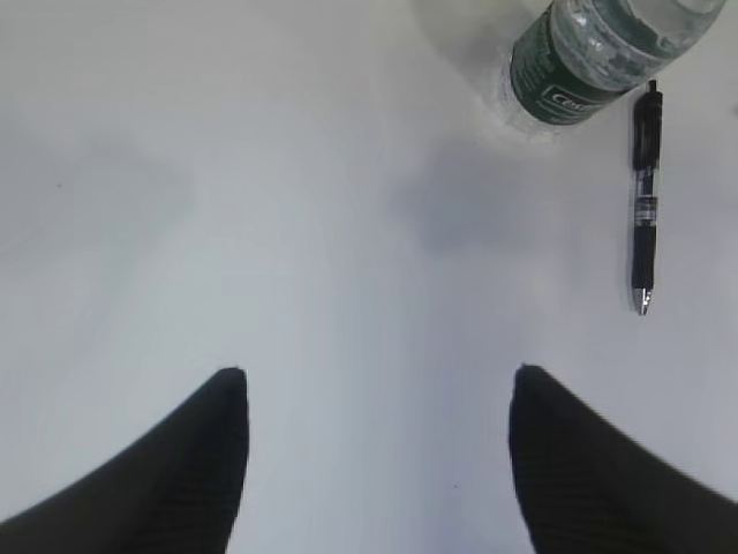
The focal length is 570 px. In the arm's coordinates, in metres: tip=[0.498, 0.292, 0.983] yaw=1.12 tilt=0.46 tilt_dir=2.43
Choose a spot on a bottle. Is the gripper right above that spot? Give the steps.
Bottle: pixel (600, 59)
Spot straight below the gripper: (327, 342)
Error right in the image ≈ 0.114 m
Error up in the image ≈ 0.133 m
Image right, in the arm's axes = (cos(yaw), sin(yaw)) = (cos(1.12), sin(1.12)) = (0.436, 0.900)
Image up, in the arm's axes = (-sin(yaw), cos(yaw)) = (-0.900, 0.436)
Move = error right × image right + error up × image up = 0.114 × (0.436, 0.900) + 0.133 × (-0.900, 0.436) = (-0.070, 0.161) m
Goal = tip + move = (0.498, 0.292) + (-0.070, 0.161) = (0.428, 0.453) m
Distance to move = √((-0.070)² + 0.161²) = 0.176 m
Lined up (within 0.02 m)? 0.176 ≥ 0.02, so no
